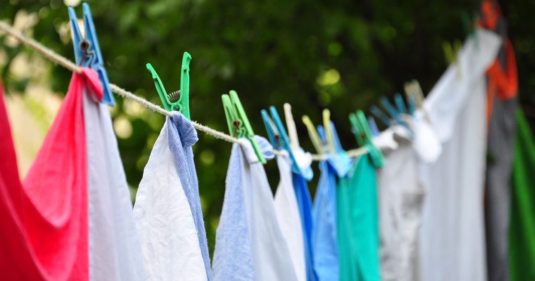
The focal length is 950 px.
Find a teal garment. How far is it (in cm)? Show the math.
Pixel: (359, 222)
Endpoints: (358, 279), (361, 156)
Apparent span = √((361 − 358)² + (279 − 156)²) = 123 px
True span ≈ 14.1 cm
Distance from the camera = focal length × true span ÷ apparent span = 950 × 14.1 ÷ 123 = 108.9 cm
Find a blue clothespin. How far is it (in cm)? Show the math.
Pixel: (279, 135)
Endpoints: (264, 109), (299, 174)
Apparent span = √((299 − 264)² + (174 − 109)²) = 74 px
True span ≈ 7.5 cm
Distance from the camera = focal length × true span ÷ apparent span = 950 × 7.5 ÷ 74 = 96.3 cm
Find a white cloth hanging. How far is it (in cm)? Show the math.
Pixel: (108, 203)
Endpoints: (89, 92), (119, 279)
Apparent span = √((119 − 89)² + (279 − 92)²) = 189 px
True span ≈ 14.4 cm
Distance from the camera = focal length × true span ÷ apparent span = 950 × 14.4 ÷ 189 = 72.4 cm
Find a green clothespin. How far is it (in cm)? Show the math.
Pixel: (240, 121)
Endpoints: (225, 94), (262, 163)
Apparent span = √((262 − 225)² + (163 − 94)²) = 78 px
True span ≈ 7.4 cm
Distance from the camera = focal length × true span ÷ apparent span = 950 × 7.4 ÷ 78 = 90.1 cm
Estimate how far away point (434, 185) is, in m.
1.336
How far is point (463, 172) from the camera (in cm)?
135.6
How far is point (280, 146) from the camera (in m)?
0.977
